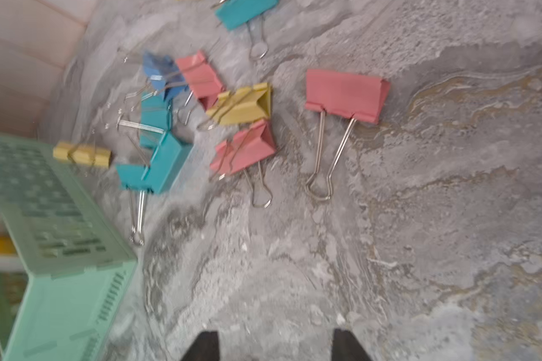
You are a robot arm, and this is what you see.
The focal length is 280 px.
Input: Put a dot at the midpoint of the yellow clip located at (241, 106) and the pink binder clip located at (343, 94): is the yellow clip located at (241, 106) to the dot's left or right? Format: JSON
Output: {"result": "left"}
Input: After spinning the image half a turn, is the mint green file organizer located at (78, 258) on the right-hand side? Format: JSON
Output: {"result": "yes"}
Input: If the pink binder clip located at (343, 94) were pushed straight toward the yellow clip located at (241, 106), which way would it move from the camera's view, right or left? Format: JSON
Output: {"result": "left"}
